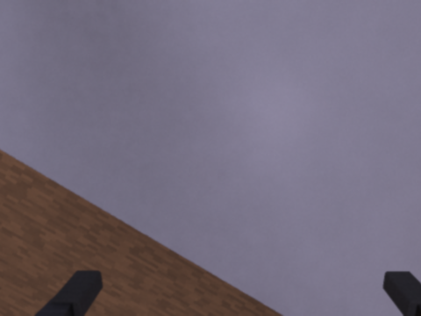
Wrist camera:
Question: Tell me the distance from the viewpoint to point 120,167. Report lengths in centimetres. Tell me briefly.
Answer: About 22 cm.

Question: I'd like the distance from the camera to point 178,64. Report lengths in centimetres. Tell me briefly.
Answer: It's about 20 cm away.

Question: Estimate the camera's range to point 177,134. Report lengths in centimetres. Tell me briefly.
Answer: I'd estimate 21 cm.

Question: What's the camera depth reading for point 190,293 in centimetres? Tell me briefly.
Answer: About 118 cm from the camera.

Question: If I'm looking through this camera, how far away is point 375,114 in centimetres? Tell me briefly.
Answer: It's roughly 20 cm from the lens.

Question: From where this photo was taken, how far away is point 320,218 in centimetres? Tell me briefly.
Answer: Looks like 22 cm.

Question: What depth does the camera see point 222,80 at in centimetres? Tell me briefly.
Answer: It's 20 cm away.

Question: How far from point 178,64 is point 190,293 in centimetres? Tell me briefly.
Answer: approx 117 cm

